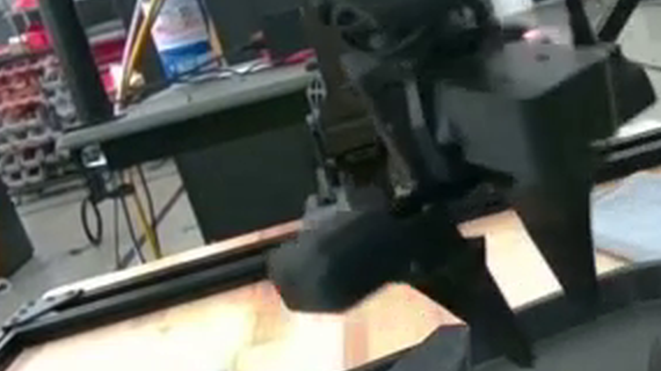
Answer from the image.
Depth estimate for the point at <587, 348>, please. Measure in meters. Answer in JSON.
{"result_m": 0.433}
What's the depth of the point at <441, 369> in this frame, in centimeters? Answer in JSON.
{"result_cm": 8.7}
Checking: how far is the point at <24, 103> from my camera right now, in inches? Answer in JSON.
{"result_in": 186.7}
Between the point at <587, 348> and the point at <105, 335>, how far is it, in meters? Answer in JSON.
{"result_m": 0.483}
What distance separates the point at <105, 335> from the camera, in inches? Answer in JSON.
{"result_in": 29.6}
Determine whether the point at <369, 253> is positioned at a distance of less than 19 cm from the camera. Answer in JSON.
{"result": false}
